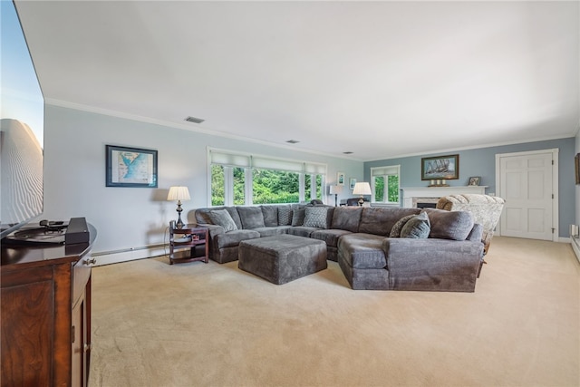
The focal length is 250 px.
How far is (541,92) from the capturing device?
307 centimetres

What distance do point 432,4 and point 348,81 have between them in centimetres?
117

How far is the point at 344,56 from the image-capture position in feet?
7.50

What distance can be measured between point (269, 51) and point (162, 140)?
9.58ft

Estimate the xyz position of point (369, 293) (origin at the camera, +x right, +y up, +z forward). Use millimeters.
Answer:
(843, -1059, 2615)

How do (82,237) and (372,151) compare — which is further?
(372,151)

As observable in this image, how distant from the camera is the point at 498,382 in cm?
140

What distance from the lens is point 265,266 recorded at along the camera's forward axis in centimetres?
299

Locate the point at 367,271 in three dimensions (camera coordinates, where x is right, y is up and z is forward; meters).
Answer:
(0.86, -0.86, 2.72)

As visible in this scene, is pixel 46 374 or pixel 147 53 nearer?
pixel 46 374

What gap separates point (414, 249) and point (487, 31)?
203 centimetres

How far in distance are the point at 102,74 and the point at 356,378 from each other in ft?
11.6

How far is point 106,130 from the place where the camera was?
372 centimetres

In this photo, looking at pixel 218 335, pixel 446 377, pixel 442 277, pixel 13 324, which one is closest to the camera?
pixel 13 324

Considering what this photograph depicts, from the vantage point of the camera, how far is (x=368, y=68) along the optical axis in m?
2.49

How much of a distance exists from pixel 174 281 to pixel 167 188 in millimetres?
1895

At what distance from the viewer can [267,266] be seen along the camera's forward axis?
2961 millimetres

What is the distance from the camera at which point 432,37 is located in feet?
6.57

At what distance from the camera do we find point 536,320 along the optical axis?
2.05 m

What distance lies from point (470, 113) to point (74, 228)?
193 inches

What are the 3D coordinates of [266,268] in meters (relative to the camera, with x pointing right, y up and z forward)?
(-0.28, -0.91, 2.97)

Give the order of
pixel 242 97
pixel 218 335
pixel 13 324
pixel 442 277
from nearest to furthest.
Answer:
pixel 13 324 → pixel 218 335 → pixel 442 277 → pixel 242 97

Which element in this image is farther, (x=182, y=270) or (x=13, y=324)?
(x=182, y=270)
